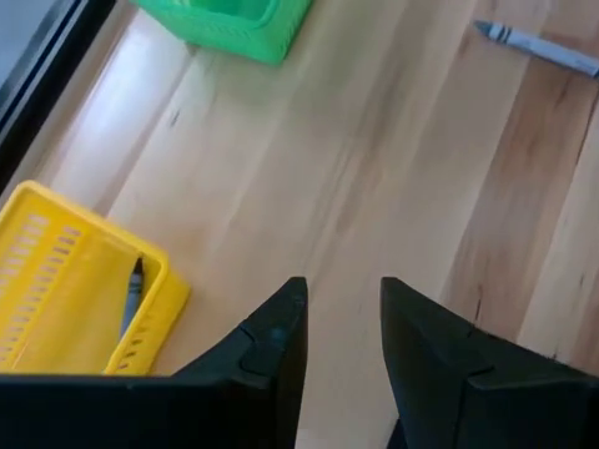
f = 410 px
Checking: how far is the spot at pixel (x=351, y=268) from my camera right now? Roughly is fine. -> Estimated at 24 centimetres.
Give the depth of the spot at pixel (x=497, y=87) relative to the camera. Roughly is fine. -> The spot at pixel (x=497, y=87) sits about 25 centimetres away.
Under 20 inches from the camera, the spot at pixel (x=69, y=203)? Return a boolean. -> true
